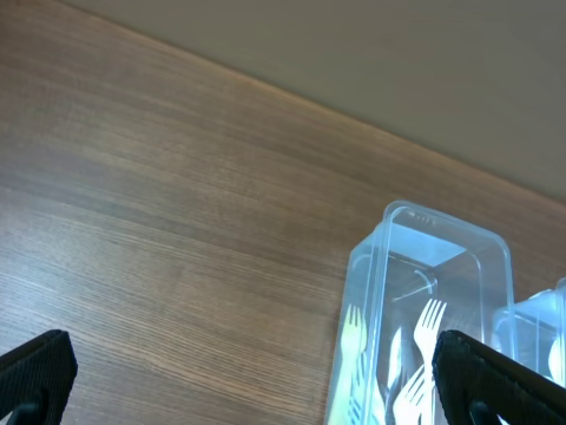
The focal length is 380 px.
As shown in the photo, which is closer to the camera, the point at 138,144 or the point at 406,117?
the point at 138,144

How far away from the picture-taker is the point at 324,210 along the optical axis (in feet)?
1.523

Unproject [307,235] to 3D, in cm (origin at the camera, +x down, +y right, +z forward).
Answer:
(2.6, 2.7, 44.4)

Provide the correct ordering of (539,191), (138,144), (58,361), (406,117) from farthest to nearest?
(539,191) → (406,117) → (138,144) → (58,361)

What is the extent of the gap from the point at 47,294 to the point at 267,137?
30.0cm

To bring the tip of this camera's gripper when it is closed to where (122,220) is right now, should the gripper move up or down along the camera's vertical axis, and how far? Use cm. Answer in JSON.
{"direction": "up", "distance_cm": 2.6}

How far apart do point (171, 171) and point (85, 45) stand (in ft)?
0.700

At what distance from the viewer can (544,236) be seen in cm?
54.6

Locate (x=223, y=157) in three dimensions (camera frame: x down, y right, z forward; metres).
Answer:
(-0.066, -0.072, 0.456)

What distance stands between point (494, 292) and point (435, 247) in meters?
0.069

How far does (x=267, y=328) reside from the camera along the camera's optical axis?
0.386 m

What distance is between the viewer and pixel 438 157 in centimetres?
55.4

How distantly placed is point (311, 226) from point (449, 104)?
0.764ft

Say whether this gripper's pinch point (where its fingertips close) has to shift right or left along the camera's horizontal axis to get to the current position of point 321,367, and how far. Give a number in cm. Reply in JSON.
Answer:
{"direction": "right", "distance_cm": 4.5}

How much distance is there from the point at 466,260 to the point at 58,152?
0.456 m

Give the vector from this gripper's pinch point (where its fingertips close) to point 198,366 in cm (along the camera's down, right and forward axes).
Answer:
(11.0, -7.2, 25.8)

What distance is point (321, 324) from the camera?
404 mm

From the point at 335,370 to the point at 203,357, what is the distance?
0.437ft

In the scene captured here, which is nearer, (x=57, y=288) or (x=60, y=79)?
(x=57, y=288)

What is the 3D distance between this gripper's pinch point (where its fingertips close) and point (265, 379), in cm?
29.9

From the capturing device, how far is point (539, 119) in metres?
0.476

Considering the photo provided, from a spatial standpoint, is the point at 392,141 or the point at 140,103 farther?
the point at 392,141

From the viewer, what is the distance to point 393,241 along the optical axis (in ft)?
1.423

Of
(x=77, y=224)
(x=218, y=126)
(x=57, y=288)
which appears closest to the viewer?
(x=57, y=288)

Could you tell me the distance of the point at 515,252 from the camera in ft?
1.704

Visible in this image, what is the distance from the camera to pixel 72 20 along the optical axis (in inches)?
18.97

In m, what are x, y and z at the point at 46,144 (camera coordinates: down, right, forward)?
(-0.075, -0.260, 0.402)
